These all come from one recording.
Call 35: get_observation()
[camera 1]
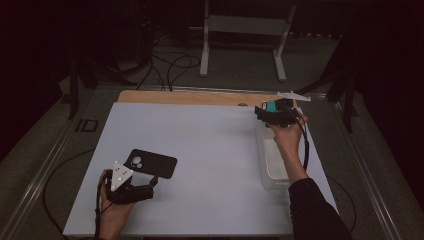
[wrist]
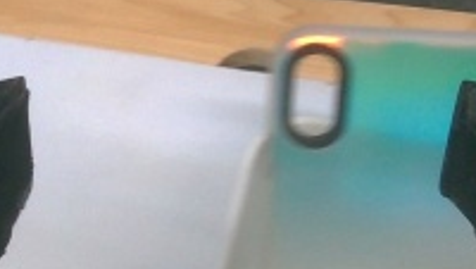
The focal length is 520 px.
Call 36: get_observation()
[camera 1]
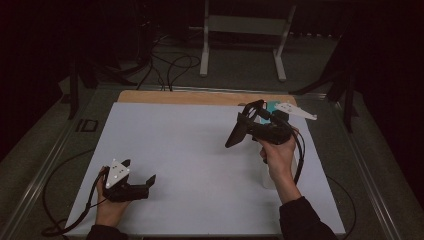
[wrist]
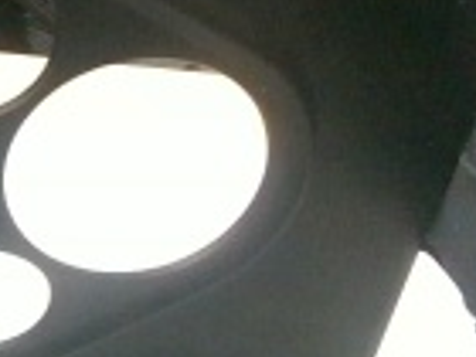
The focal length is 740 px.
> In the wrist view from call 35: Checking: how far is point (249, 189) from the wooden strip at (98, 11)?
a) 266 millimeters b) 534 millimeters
a
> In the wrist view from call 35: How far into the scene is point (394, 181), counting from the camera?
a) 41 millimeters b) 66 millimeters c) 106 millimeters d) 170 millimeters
d
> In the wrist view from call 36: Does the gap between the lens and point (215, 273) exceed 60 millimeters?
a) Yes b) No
a
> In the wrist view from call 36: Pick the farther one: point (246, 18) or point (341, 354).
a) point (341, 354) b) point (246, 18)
a
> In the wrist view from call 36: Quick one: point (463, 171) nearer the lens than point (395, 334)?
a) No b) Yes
b
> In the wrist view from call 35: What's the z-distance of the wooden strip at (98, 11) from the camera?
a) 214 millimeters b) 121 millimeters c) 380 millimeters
c
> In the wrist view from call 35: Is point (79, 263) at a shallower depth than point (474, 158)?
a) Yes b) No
b
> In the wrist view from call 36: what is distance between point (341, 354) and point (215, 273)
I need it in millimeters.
22 millimeters
